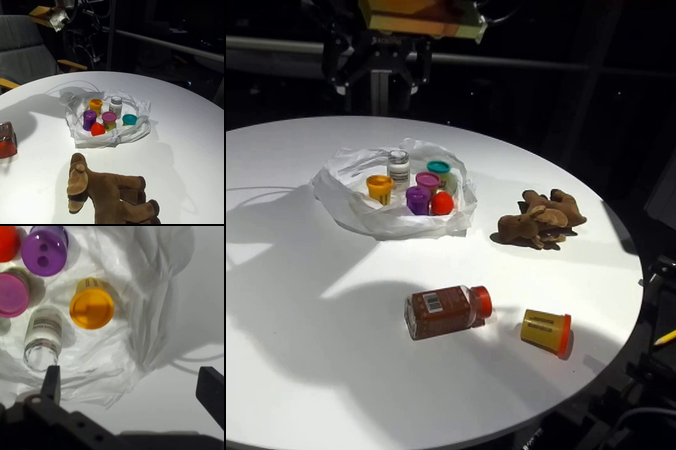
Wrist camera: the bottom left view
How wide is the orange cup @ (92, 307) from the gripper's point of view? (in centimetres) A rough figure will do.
5
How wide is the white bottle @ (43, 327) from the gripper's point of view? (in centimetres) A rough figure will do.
4
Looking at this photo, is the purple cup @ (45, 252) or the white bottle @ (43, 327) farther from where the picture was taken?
white bottle
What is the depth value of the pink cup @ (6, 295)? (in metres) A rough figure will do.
0.28
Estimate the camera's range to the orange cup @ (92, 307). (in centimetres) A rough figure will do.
30
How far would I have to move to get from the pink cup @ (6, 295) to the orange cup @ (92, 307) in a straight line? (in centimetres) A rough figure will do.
10
